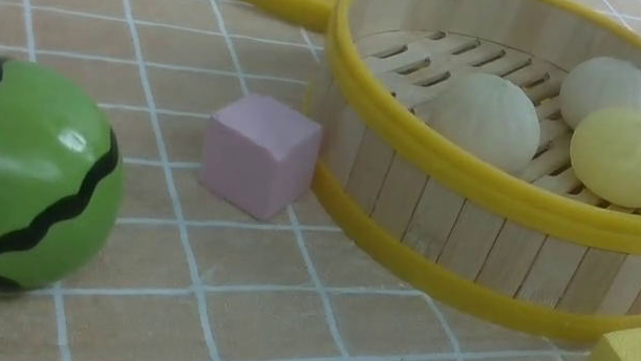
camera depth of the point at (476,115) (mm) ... 418
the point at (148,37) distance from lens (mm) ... 504
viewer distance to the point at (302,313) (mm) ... 367
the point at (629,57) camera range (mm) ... 530
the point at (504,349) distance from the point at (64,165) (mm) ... 187
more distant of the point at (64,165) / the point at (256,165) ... point at (256,165)
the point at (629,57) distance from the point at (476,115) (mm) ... 161
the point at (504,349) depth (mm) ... 383
